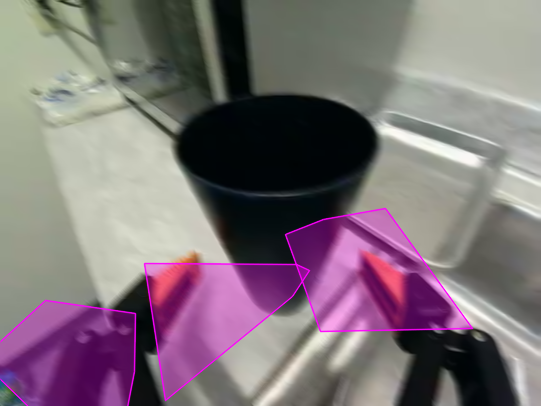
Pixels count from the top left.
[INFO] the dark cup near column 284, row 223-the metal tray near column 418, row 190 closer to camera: dark cup
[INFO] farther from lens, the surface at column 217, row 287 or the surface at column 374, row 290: surface at column 217, row 287
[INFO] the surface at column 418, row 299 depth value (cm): 10.8
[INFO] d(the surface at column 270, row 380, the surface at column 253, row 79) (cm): 26.0
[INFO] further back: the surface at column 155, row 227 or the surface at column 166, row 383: surface at column 155, row 227
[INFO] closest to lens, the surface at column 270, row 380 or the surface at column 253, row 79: surface at column 270, row 380
